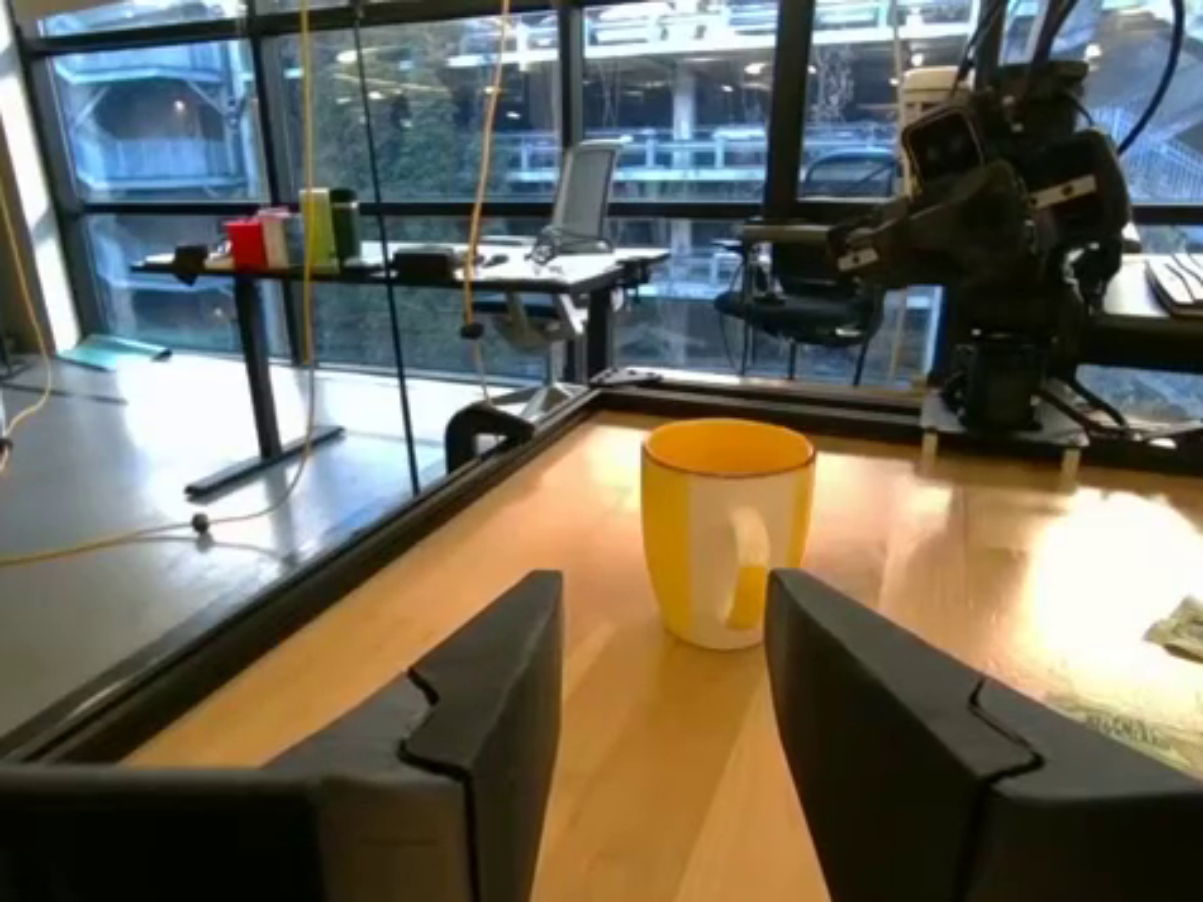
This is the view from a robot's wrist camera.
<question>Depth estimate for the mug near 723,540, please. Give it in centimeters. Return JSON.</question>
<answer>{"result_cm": 38.4}</answer>
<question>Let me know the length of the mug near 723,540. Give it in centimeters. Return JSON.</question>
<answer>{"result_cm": 12.3}</answer>
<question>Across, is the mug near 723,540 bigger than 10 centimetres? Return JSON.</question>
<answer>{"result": false}</answer>
